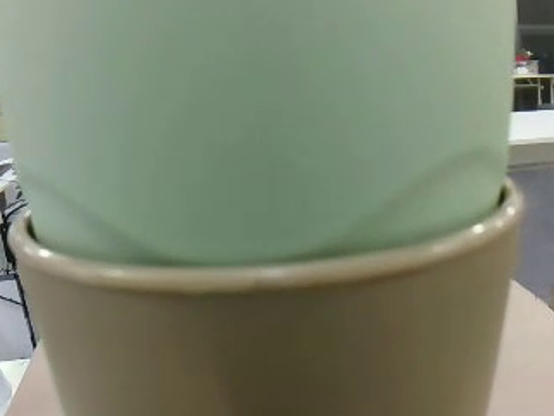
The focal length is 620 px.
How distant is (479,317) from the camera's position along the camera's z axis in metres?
0.07

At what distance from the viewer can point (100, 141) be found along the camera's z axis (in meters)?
0.06

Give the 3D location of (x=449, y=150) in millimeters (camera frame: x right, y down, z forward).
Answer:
(19, -6, 66)

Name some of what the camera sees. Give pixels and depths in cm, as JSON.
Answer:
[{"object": "mint cup", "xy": [241, 33], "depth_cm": 5.6}]

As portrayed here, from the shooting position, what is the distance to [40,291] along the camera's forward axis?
7.1 centimetres

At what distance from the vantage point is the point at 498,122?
7.1 centimetres

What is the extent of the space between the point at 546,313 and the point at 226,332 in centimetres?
67.3

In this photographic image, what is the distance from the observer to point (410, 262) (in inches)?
2.51

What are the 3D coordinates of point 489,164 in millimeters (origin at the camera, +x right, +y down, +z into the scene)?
(25, -5, 71)

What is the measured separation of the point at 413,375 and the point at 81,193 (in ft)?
0.14

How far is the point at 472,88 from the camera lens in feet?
0.21

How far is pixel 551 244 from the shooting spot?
333.0 centimetres

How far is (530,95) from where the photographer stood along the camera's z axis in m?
6.61

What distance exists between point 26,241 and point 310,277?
0.04 meters
